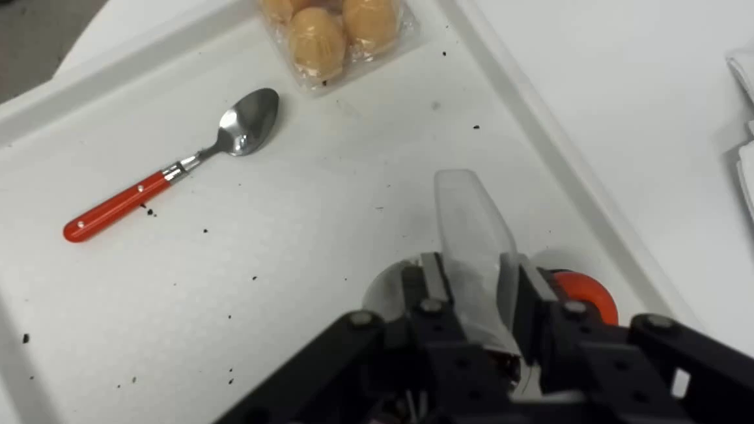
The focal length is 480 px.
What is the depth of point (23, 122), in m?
0.366
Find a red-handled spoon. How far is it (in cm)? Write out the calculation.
Position in the image: (175, 170)
Opposite edges: (85, 241), (279, 102)
Span in pixels = sqrt((279 - 85)^2 + (241 - 102)^2) = 239 px
Real span: about 18.3 cm
Depth = focal length * real span / span in pixels = 480 * 18.3 / 239 = 36.8 cm
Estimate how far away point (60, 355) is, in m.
0.353
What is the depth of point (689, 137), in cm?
40.4
